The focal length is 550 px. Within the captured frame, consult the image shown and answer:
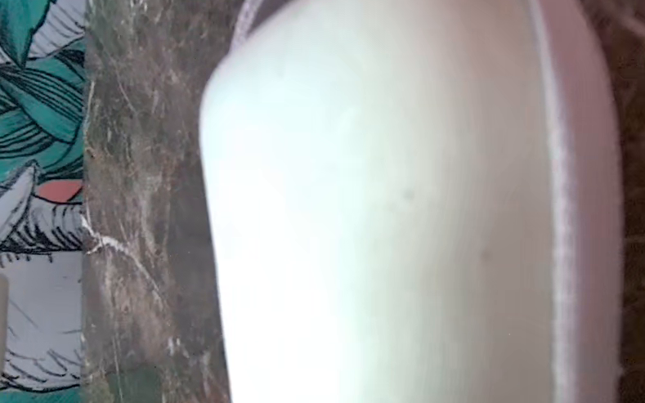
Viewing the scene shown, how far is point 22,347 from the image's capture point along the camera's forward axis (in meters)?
0.47

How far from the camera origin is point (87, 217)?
411 millimetres

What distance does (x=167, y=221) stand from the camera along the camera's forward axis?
0.28 meters

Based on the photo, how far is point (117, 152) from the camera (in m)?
0.34

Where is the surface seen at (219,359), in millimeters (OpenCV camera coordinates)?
(-41, 61, 227)

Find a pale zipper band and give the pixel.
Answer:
[565, 303]

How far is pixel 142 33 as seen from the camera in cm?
29.7

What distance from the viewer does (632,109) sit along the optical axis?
85 mm

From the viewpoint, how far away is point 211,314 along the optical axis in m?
0.23

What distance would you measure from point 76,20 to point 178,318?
261 mm

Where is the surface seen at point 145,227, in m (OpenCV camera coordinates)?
(-0.089, 0.016, 0.305)

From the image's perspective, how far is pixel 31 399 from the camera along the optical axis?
18.77 inches
